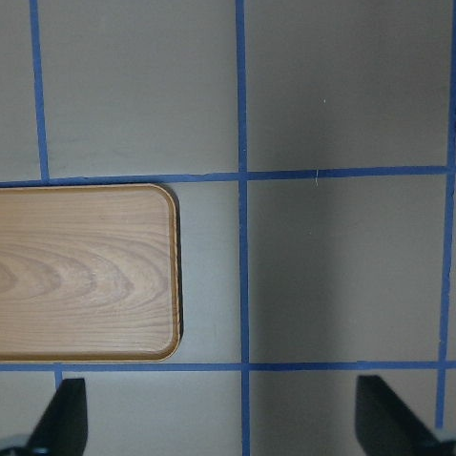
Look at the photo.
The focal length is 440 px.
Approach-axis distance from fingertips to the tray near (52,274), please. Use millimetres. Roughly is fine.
393mm
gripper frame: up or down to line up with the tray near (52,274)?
down
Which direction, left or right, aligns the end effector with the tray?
left
